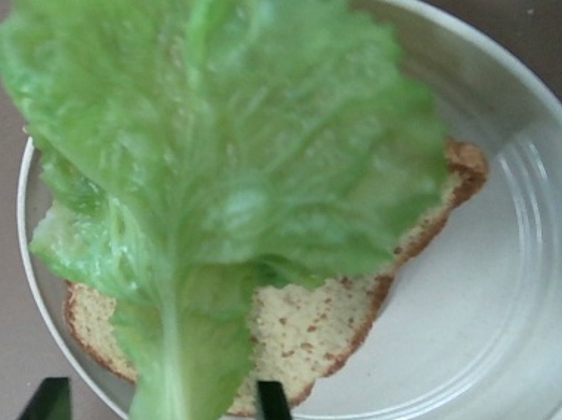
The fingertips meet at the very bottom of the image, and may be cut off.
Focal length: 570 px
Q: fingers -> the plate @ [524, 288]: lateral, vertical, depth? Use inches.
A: Right by 4.5 inches, up by 1.2 inches, forward by 0.8 inches.
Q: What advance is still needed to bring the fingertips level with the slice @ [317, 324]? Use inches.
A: 1.3 inches.
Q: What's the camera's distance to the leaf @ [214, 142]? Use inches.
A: 5.7 inches.
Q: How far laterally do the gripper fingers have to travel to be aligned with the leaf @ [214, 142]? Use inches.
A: Right by 0.5 inches.
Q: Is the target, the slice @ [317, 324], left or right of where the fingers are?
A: Right.
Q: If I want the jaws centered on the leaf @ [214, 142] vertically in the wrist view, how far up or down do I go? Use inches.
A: Up by 3.0 inches.
